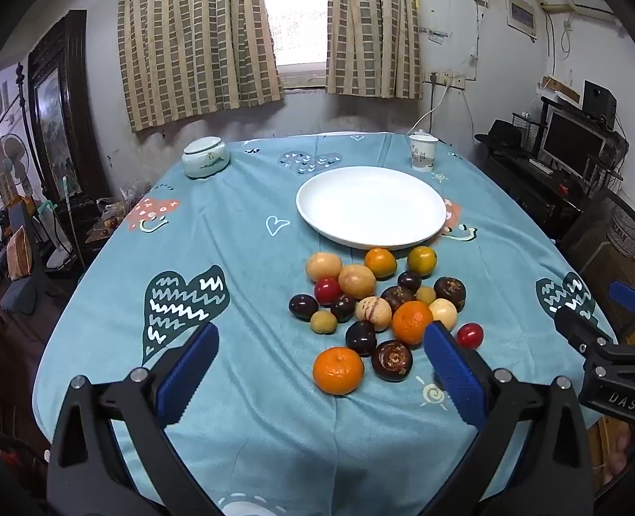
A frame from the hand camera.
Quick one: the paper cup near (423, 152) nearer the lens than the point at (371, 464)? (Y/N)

N

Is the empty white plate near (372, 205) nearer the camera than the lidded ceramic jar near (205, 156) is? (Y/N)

Y

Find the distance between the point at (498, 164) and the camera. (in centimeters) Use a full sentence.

Looking through the camera, the point at (498, 164) is about 97.8 centimeters away.

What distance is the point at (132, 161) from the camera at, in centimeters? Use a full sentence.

In this image, the depth of the point at (132, 161) is roughly 116.4 centimeters.

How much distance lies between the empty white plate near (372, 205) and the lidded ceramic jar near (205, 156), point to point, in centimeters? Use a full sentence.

In the real scene, the empty white plate near (372, 205) and the lidded ceramic jar near (205, 156) are separated by 43.6 centimeters, point to point.

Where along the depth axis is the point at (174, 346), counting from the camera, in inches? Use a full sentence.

Along the camera's viewing axis, the point at (174, 346) is 10.0 inches out.

